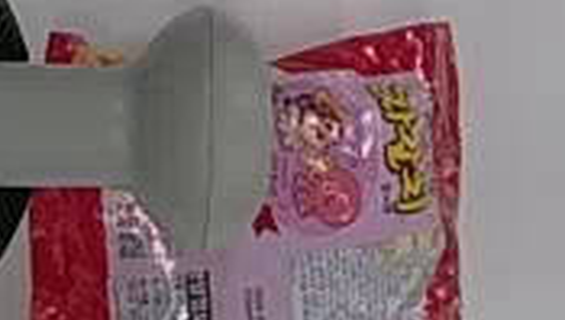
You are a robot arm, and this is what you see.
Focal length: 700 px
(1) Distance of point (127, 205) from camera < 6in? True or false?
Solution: False.
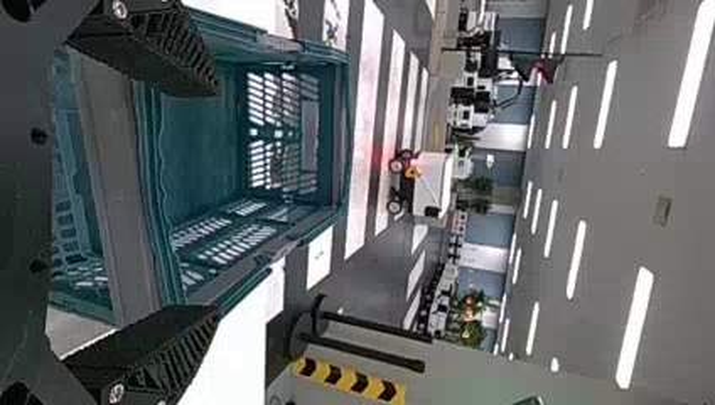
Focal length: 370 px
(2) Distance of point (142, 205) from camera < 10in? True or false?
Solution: True.
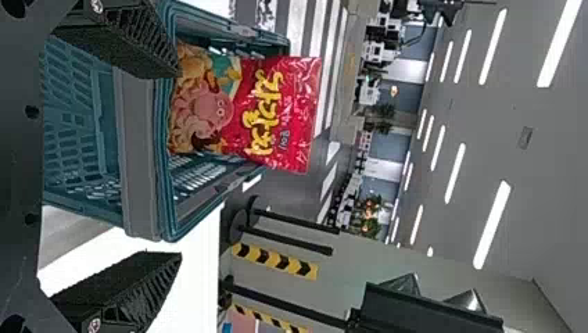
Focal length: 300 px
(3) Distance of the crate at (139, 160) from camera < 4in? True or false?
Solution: False.
